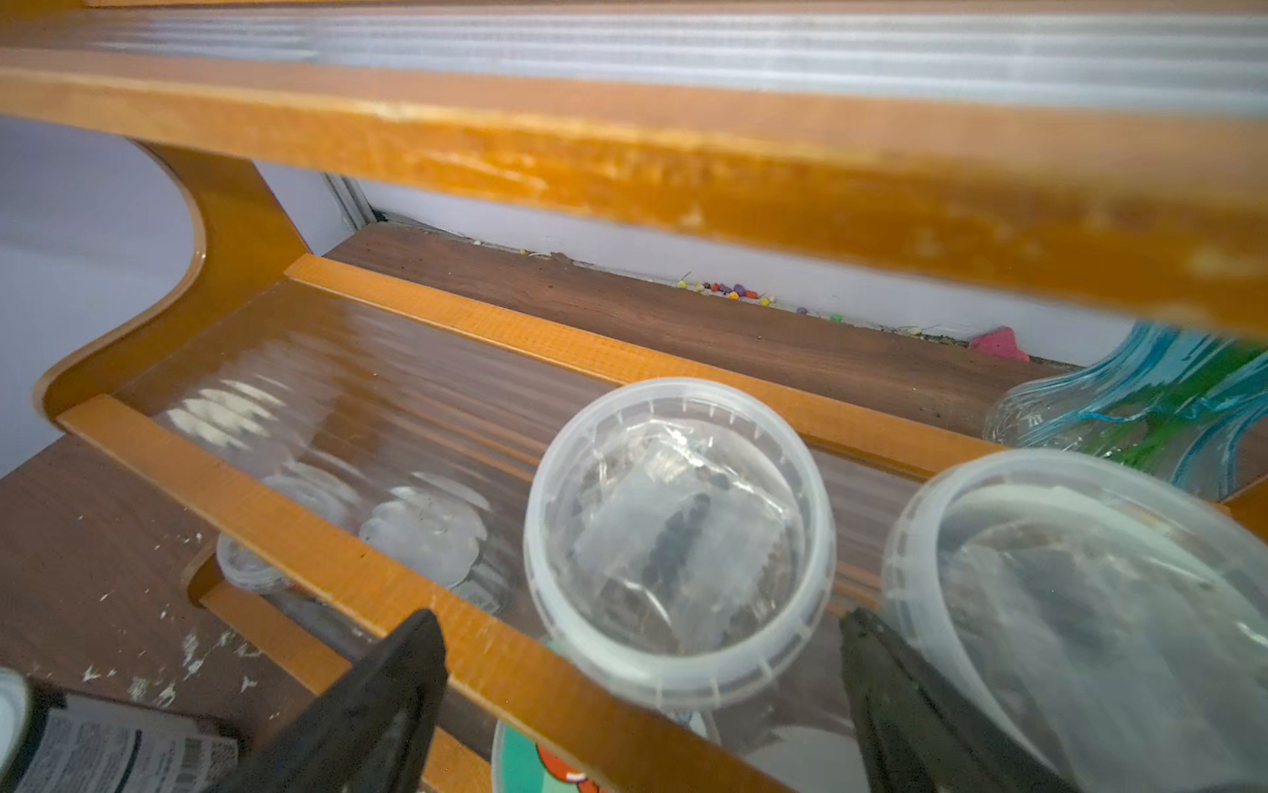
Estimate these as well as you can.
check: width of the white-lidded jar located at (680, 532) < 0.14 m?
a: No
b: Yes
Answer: b
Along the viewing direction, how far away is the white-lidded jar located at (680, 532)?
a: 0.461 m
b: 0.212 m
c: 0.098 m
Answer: c
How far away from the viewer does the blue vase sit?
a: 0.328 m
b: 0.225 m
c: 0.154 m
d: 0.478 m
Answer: b
